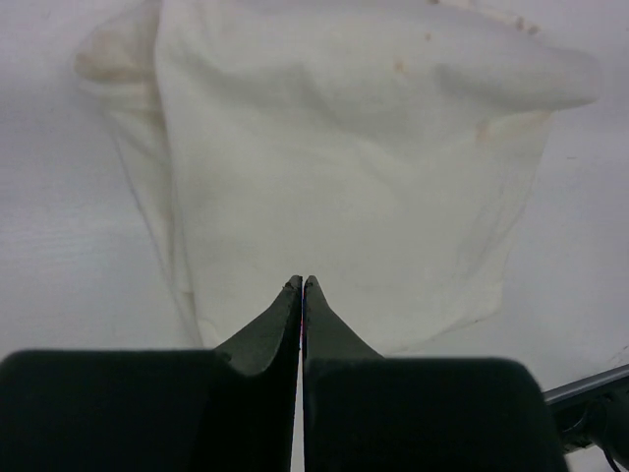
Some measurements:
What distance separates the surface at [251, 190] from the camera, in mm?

226 millimetres

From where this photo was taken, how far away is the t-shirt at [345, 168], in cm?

24.1 centimetres

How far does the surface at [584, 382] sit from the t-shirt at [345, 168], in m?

0.443 metres

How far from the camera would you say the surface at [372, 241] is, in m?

0.273 metres

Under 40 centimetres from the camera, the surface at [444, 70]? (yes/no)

Yes

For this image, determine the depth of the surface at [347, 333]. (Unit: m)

0.094 metres

